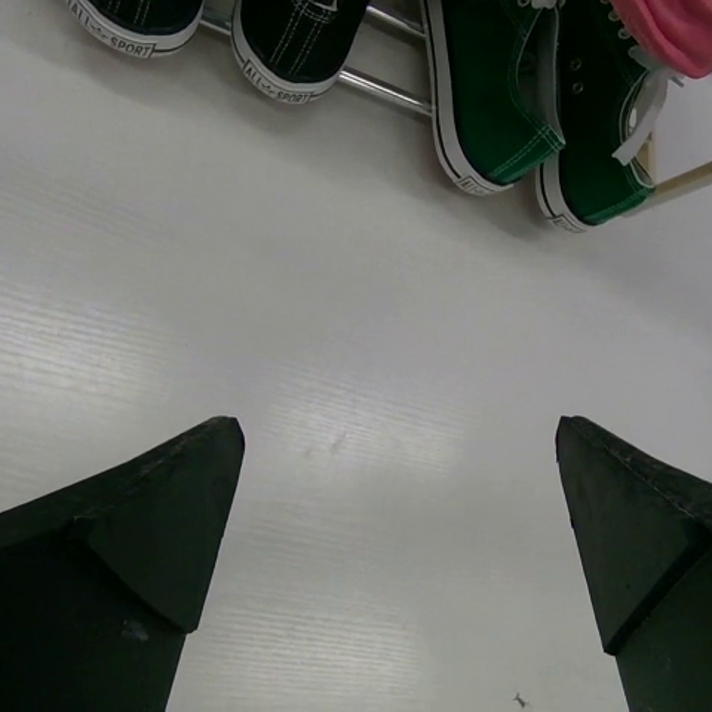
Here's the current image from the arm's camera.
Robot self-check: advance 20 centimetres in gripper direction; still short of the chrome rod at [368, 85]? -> Yes.
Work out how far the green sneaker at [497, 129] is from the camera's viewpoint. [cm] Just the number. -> 35.7
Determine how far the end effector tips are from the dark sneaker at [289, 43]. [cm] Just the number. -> 23.0
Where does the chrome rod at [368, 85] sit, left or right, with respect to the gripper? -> left
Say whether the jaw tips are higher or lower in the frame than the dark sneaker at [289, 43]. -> Lower.
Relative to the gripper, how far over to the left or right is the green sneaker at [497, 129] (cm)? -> 5.4 to the right
